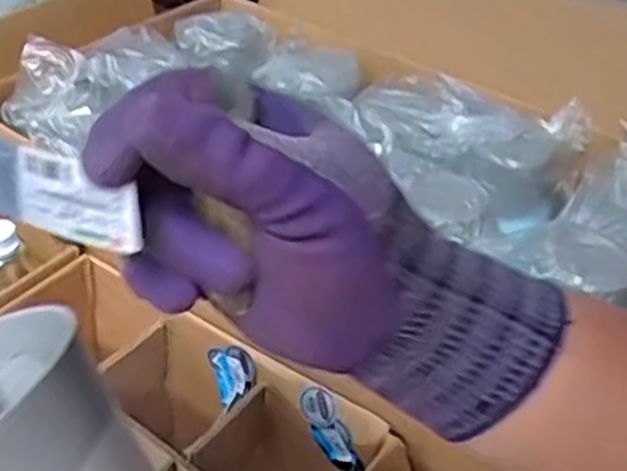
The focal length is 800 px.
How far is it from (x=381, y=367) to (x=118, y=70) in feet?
2.357

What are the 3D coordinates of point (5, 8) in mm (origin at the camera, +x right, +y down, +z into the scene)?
(-442, -325, 1143)

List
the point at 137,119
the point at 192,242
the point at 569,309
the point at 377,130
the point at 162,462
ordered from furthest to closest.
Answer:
1. the point at 377,130
2. the point at 162,462
3. the point at 569,309
4. the point at 192,242
5. the point at 137,119

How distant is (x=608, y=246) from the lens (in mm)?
791

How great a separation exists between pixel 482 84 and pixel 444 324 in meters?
2.008

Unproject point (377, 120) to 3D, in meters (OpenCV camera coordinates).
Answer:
(0.077, -0.137, 0.962)

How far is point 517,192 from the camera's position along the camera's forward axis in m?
0.910

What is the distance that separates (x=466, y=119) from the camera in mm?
954

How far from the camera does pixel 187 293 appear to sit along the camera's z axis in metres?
0.278

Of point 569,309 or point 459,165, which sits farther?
point 459,165

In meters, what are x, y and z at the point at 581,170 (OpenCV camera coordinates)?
(0.317, -0.077, 0.960)

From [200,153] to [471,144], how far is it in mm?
718

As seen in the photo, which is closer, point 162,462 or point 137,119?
point 137,119

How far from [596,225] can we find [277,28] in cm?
54.1

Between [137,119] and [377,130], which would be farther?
[377,130]

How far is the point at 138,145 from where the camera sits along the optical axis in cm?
22.7

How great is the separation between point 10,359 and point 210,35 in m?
0.885

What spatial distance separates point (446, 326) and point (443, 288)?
13 millimetres

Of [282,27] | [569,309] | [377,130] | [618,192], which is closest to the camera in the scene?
[569,309]

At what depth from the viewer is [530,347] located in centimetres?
28.7

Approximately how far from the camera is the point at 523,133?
92.9cm

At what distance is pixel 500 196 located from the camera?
35.54 inches

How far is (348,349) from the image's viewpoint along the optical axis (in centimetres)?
28.5
